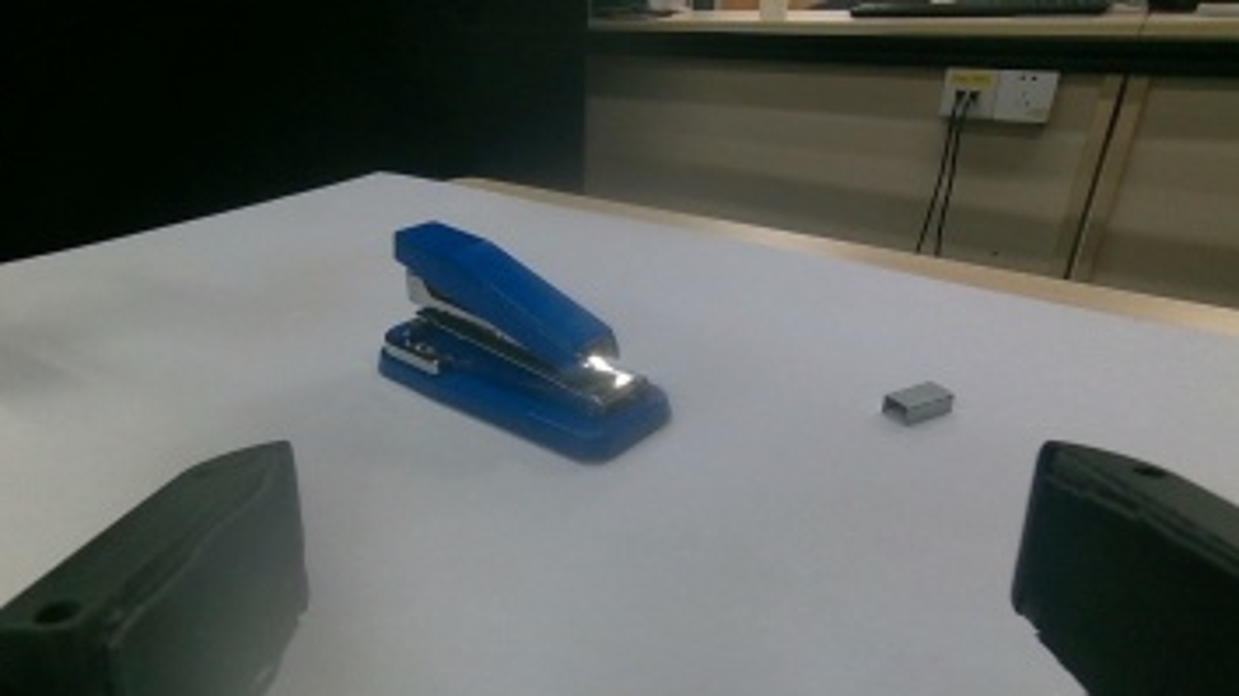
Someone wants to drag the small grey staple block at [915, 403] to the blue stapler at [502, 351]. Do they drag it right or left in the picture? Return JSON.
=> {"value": "left"}
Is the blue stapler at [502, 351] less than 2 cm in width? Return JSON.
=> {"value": false}
